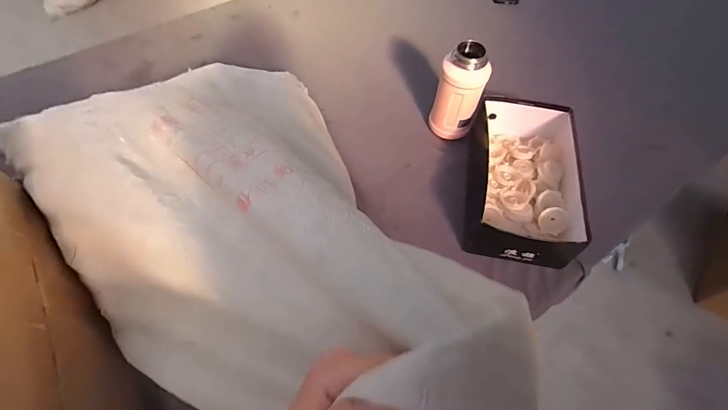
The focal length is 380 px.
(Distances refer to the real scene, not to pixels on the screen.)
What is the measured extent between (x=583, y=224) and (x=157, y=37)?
3.420ft

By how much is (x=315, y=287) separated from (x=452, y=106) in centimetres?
57.7

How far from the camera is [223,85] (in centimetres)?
63.6

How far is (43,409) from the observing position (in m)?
0.38

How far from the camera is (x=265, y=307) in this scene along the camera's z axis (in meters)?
0.27

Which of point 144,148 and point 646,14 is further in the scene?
point 646,14

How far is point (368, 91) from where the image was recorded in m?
0.87

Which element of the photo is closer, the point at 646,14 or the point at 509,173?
the point at 509,173

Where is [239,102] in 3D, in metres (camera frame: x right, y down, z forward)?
(-0.201, -0.165, 0.617)

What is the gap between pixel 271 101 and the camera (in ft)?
2.17

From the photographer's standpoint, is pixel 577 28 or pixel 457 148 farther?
pixel 577 28

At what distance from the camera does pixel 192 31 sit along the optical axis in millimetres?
985

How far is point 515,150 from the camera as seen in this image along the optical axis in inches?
28.81

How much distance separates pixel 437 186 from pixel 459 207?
0.06 metres

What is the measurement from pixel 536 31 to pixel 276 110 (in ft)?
3.28

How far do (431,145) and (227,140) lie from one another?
0.50m

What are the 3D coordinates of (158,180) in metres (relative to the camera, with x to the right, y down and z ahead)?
(-0.216, -0.026, 0.401)

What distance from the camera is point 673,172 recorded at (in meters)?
0.73

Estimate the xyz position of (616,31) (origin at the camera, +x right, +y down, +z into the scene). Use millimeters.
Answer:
(735, -503, 1122)

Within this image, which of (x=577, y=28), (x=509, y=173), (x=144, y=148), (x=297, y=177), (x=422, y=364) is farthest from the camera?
(x=577, y=28)

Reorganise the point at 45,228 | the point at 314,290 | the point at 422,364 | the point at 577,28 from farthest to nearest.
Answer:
the point at 577,28 → the point at 45,228 → the point at 314,290 → the point at 422,364

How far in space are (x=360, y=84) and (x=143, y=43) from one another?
21.97 inches

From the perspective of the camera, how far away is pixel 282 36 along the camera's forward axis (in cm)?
97.2
